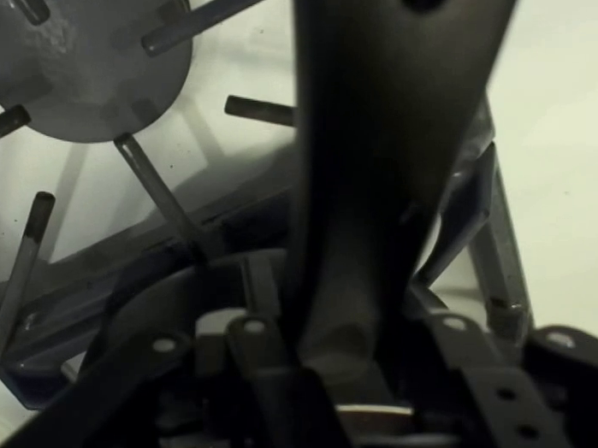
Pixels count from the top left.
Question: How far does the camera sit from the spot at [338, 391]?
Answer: Somewhere near 14.1 centimetres.

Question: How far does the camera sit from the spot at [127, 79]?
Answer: Somewhere near 22.7 centimetres.

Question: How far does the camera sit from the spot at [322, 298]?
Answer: Somewhere near 12.8 centimetres.

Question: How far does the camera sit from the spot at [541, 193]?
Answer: Somewhere near 31.2 centimetres.

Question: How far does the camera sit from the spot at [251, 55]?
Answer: Somewhere near 26.2 centimetres.

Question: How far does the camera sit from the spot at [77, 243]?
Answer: Somewhere near 30.1 centimetres.

